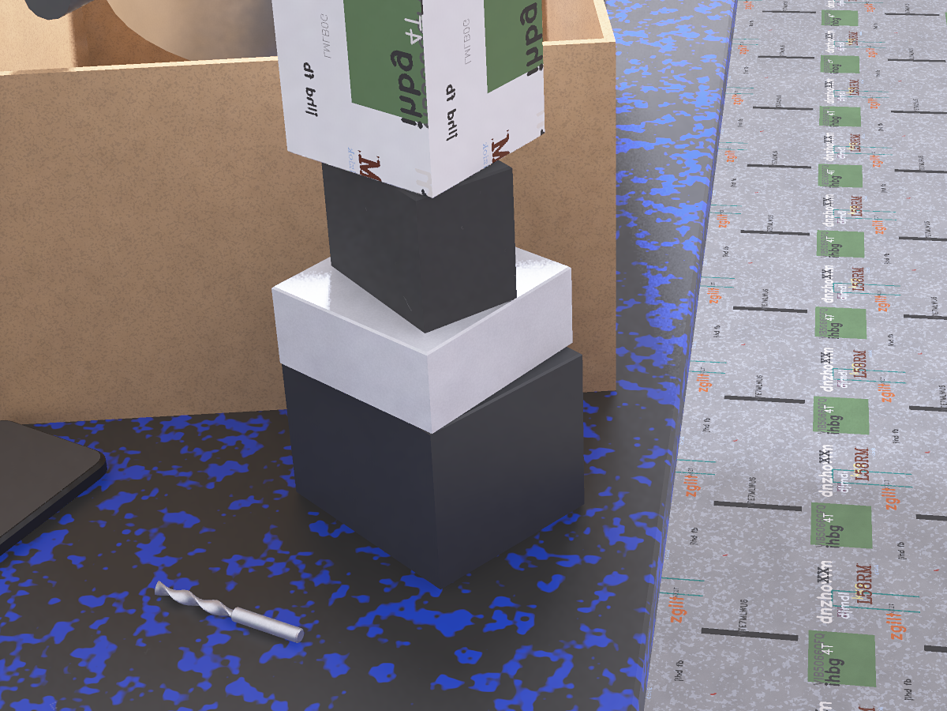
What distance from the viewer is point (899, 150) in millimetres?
2956

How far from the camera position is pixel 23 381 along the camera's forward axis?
2.659ft

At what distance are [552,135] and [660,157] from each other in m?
0.290

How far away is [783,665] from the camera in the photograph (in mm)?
1890

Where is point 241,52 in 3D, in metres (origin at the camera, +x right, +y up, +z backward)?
(-0.121, 0.157, -0.930)

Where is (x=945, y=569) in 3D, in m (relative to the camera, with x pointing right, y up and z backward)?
(0.531, -0.240, -2.016)

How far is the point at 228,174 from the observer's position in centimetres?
76.1

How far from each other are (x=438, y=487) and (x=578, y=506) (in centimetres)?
8.8

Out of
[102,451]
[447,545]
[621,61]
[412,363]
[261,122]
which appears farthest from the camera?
[621,61]

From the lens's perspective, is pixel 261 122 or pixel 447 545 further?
pixel 261 122

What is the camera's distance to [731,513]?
212.3 cm

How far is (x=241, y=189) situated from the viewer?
76.5 cm

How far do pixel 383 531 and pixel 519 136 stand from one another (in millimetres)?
172

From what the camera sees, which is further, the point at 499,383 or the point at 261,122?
the point at 261,122

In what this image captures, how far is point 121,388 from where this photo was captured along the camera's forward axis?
0.814 meters

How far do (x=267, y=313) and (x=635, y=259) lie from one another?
0.225 metres

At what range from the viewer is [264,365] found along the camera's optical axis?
811 mm
